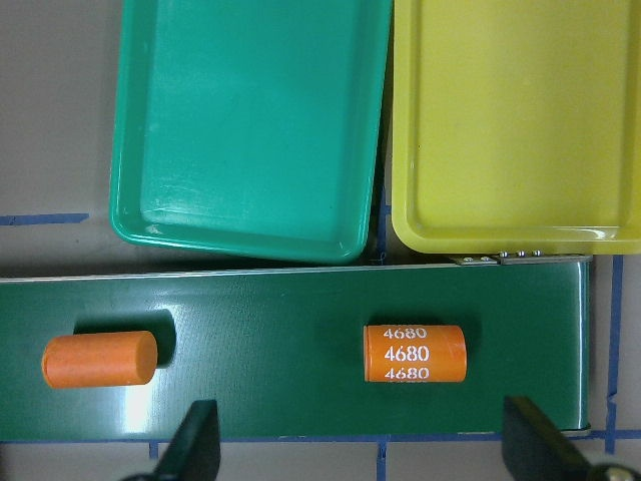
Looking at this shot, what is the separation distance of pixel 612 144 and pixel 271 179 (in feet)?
1.105

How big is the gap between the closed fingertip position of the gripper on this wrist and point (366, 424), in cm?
27.8

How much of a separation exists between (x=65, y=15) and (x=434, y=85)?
14.76 inches

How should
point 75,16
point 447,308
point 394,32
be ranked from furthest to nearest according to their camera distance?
point 75,16
point 394,32
point 447,308

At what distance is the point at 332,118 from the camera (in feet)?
1.516

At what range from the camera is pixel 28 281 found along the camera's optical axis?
1.367ft

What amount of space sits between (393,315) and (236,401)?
6.30 inches

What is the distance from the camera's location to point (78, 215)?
0.481 m

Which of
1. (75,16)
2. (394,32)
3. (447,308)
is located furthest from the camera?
(75,16)

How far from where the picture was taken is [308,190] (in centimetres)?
46.8

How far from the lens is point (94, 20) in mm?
465

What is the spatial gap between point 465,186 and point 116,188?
13.43 inches

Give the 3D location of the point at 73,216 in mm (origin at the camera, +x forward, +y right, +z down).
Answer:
(482, -258, -24)

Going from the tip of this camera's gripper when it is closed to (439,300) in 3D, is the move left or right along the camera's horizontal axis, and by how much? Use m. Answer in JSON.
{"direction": "right", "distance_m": 0.090}

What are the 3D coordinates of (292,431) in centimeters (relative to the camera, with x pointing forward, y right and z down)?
(41.8, -2.7, 17.1)

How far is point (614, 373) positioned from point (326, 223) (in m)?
0.332

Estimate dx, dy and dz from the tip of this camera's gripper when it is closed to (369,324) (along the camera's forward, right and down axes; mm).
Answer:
(250, 29, 16)

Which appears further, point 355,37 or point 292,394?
point 355,37

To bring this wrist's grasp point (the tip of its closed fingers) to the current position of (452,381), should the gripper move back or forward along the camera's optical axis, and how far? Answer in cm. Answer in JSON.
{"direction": "forward", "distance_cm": 23.1}

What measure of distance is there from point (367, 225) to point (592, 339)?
0.852 feet

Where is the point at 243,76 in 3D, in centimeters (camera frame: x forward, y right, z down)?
(46.2, -7.8, -16.2)

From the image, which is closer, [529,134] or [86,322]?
[86,322]

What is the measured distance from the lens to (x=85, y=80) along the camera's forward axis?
47.0cm

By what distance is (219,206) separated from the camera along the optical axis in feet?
1.549

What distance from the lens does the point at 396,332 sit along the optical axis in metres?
0.390

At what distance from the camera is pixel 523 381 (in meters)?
0.408

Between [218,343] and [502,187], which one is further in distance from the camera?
[502,187]
